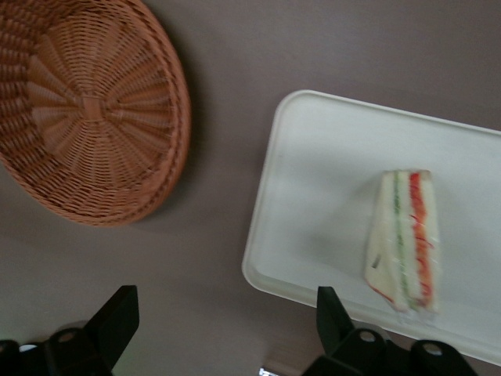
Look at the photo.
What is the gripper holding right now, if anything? nothing
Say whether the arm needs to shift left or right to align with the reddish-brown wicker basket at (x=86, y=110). left
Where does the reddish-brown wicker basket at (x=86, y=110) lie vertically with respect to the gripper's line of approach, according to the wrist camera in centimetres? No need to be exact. 12 centimeters up
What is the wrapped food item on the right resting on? a white tray
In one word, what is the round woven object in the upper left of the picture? basket
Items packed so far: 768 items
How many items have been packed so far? 768 items
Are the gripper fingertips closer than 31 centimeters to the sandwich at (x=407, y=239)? yes
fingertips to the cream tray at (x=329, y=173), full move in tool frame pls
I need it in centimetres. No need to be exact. 10 centimeters to the right; 4 centimeters up; 20 centimeters forward
